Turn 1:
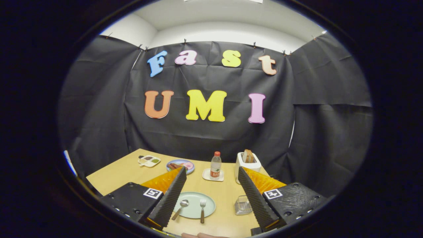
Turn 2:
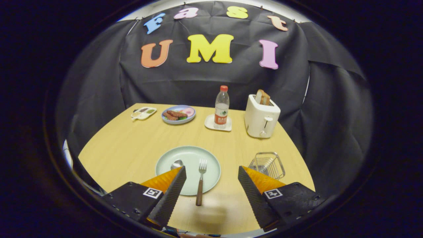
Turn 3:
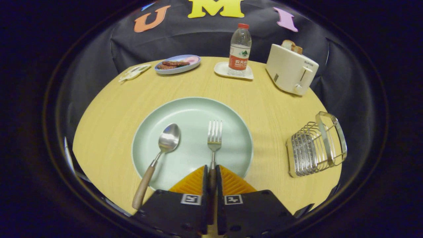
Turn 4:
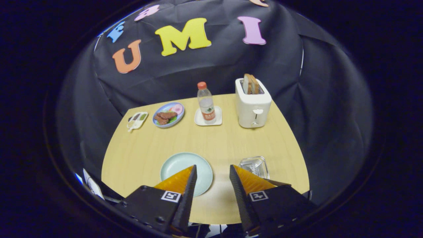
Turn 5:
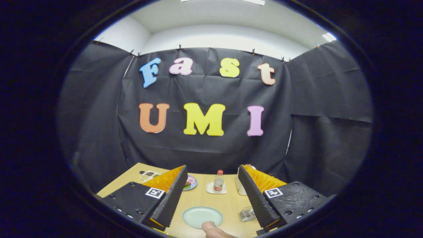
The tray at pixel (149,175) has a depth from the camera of 598 mm.
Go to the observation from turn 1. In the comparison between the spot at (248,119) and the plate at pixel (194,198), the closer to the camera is the plate at pixel (194,198).
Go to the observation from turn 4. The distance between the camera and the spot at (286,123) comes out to 439 mm.
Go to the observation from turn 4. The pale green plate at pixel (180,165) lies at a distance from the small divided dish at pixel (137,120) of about 478 mm.
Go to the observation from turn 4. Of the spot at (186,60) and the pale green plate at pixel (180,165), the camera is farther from the spot at (186,60).
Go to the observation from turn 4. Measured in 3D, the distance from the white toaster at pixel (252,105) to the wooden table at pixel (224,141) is 198 mm.
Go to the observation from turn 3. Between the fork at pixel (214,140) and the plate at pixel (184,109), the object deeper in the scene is the plate.
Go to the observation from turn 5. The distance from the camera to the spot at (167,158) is 851 mm.
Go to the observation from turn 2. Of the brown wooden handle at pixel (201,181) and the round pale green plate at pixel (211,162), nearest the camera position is the brown wooden handle.
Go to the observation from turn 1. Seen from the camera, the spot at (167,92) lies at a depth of 886 mm.
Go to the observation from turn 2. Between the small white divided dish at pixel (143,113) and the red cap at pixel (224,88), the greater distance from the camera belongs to the small white divided dish.
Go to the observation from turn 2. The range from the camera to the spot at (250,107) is 460 mm.
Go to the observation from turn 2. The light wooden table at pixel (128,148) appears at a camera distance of 328 mm.
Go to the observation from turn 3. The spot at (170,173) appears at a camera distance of 134 mm.
